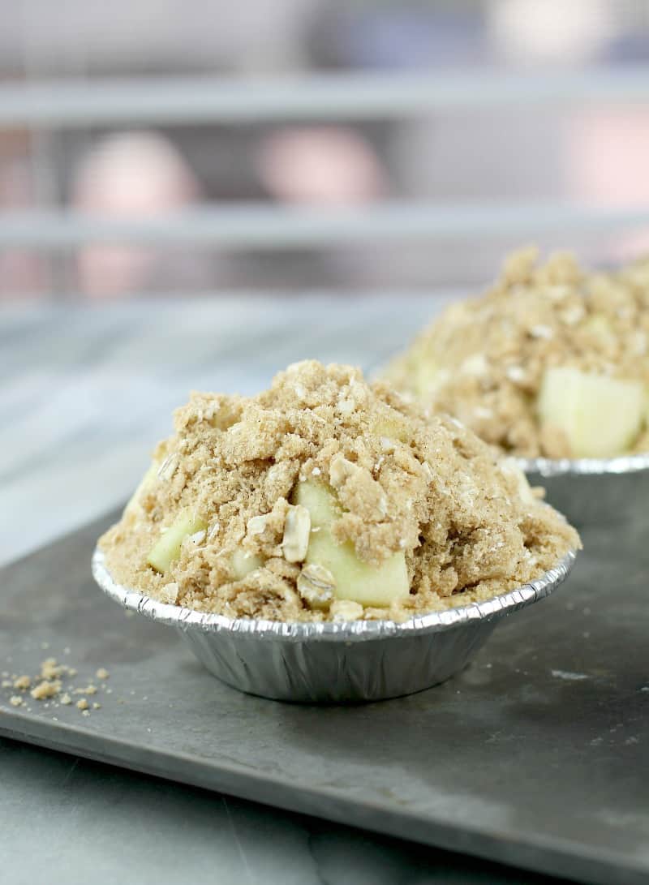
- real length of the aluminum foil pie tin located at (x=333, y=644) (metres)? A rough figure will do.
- 0.11 m
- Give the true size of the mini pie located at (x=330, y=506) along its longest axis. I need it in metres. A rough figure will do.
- 0.11 m
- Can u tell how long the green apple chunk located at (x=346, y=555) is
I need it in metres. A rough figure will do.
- 0.03 m
